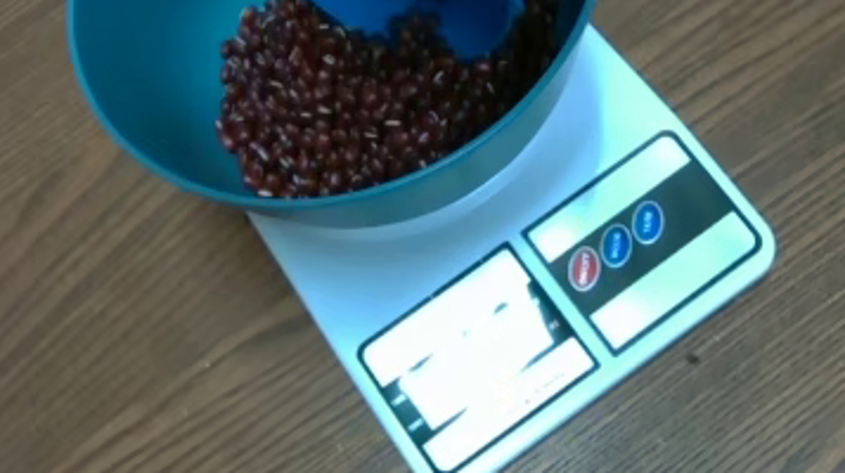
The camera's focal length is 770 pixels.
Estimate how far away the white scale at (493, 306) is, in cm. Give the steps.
True size ≈ 15.3 cm
Edge pixels: (343, 365), (695, 138)
Size in pixels = sqrt((695 - 343)^2 + (365 - 138)^2) = 419 px
Distance from the camera = focal length * true size / size in pixels = 770 * 15.3 / 419 = 28.1 cm
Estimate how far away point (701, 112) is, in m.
0.307
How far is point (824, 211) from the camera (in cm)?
28.7
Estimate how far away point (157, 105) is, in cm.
25.5
